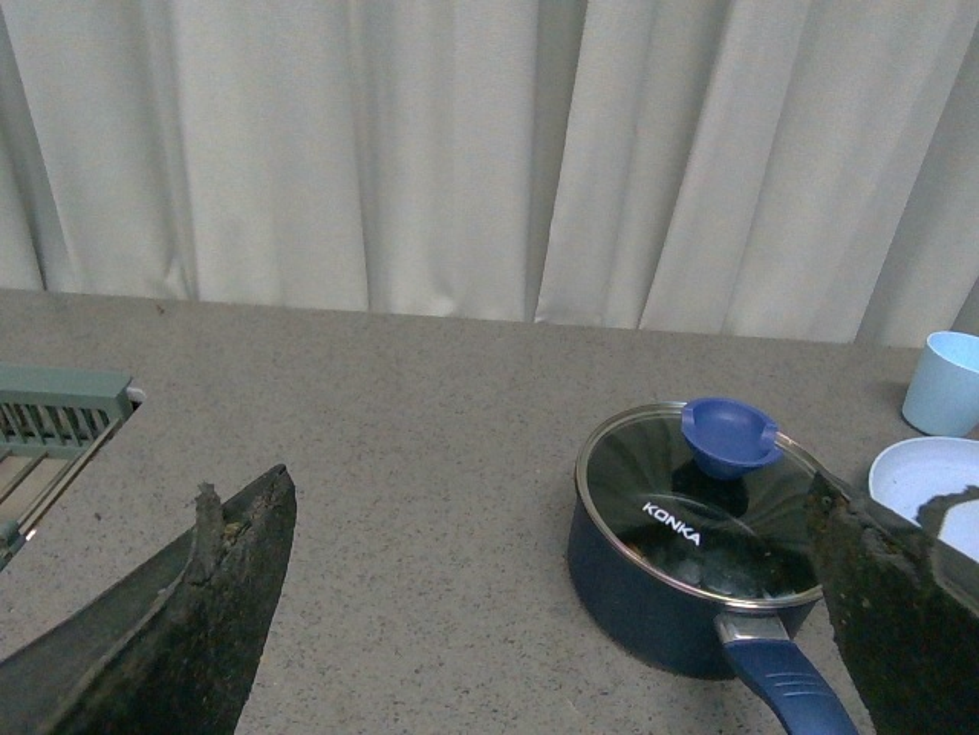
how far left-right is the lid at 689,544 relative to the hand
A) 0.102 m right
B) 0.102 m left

A)

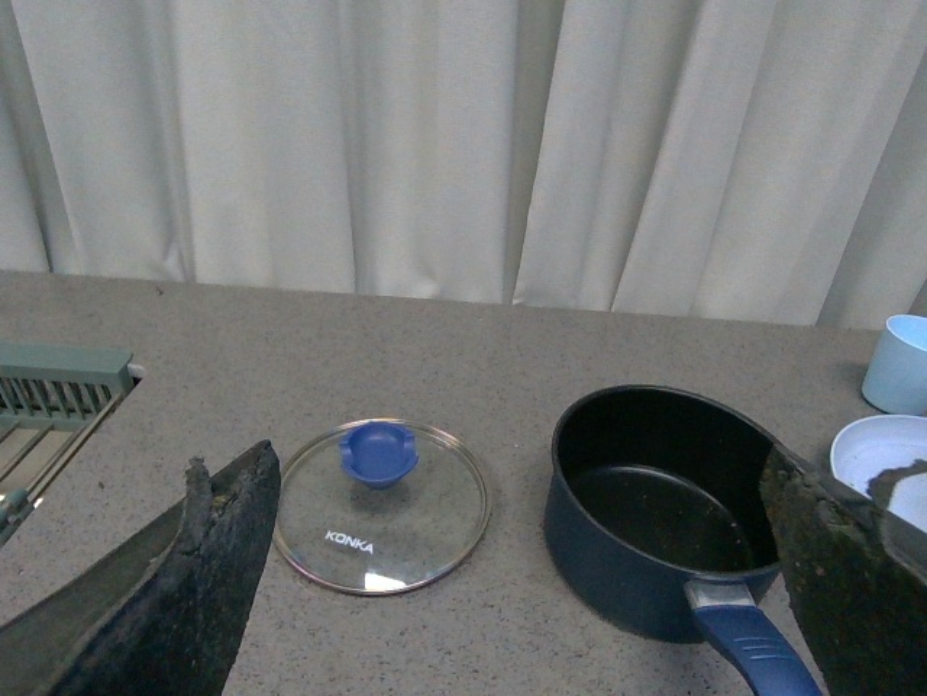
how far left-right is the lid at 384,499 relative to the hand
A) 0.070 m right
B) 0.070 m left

B)

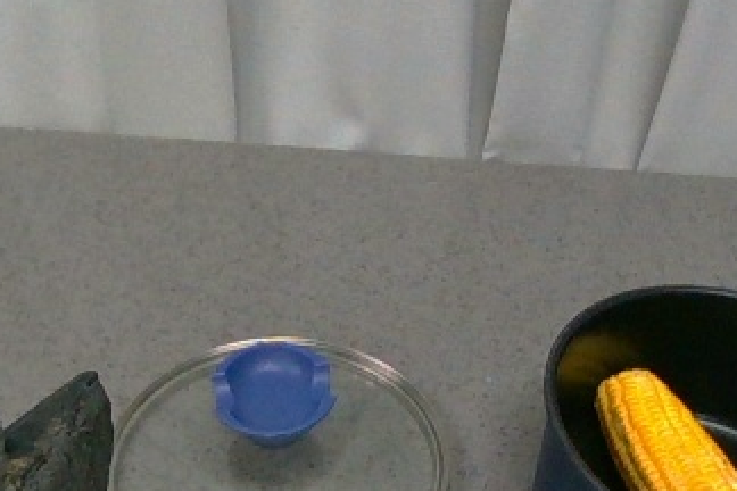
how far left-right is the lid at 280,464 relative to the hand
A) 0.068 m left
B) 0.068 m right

A)

